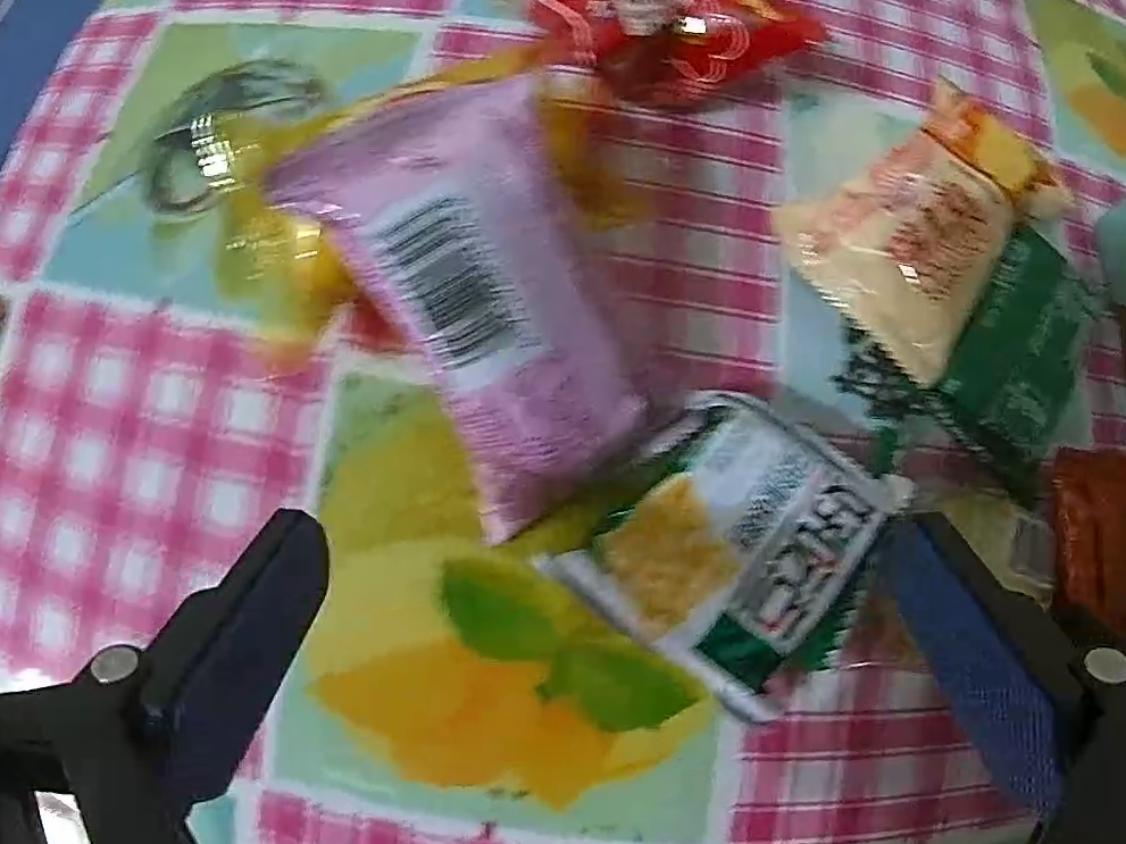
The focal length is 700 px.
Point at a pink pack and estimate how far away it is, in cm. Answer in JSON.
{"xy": [440, 200], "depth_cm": 13.1}
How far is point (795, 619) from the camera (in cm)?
14.6
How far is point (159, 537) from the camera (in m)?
0.162
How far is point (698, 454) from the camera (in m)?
0.162
